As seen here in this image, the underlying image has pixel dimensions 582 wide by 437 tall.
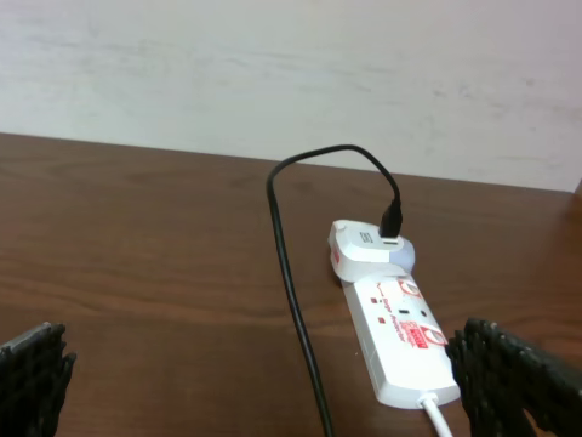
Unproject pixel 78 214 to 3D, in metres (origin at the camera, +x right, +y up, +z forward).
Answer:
(-0.236, 0.005, 0.415)

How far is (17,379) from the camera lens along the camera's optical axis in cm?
7.2

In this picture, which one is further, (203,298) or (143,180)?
(143,180)

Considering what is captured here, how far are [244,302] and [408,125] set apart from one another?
41.9 centimetres

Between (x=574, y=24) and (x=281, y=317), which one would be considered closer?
(x=281, y=317)

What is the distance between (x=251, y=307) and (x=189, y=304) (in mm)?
53

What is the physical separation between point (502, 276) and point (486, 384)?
0.412m

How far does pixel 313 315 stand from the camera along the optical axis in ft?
1.125

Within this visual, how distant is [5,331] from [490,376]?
0.319 meters

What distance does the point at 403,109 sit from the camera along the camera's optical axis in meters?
0.611

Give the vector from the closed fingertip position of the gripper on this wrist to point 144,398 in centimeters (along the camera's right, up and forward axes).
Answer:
(-8.6, -8.4, 15.5)

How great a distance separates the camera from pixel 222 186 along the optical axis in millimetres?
522

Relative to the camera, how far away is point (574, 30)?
1.888ft

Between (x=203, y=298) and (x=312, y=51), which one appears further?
(x=312, y=51)

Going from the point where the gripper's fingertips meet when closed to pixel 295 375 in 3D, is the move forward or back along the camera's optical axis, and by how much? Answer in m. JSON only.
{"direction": "forward", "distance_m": 0.193}

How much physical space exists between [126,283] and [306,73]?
0.389 meters

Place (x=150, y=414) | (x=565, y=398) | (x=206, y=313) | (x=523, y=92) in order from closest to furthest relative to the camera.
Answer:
(x=565, y=398), (x=150, y=414), (x=206, y=313), (x=523, y=92)

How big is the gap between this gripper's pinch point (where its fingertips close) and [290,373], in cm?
20.9

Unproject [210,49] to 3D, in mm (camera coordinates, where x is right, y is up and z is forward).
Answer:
(-112, 235, 535)

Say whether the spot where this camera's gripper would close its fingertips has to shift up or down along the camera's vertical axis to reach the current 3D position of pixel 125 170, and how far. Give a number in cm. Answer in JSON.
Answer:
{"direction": "up", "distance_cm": 10.0}

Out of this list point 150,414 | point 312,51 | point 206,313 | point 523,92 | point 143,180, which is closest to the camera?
point 150,414

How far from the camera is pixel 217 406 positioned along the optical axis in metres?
0.256

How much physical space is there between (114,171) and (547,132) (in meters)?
0.657

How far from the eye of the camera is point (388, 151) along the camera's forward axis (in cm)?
64.3

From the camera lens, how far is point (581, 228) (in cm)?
59.2

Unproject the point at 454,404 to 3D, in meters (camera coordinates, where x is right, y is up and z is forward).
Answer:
(0.115, -0.133, 0.292)

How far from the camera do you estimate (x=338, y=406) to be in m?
0.276
